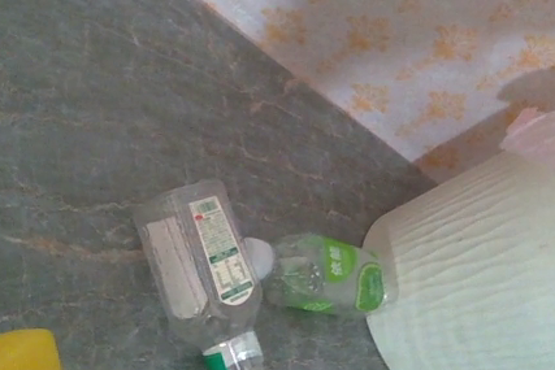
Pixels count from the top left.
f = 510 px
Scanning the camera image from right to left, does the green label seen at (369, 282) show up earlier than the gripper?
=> yes
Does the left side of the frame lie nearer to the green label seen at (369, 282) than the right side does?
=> no
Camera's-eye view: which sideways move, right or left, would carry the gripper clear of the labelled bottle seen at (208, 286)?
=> right
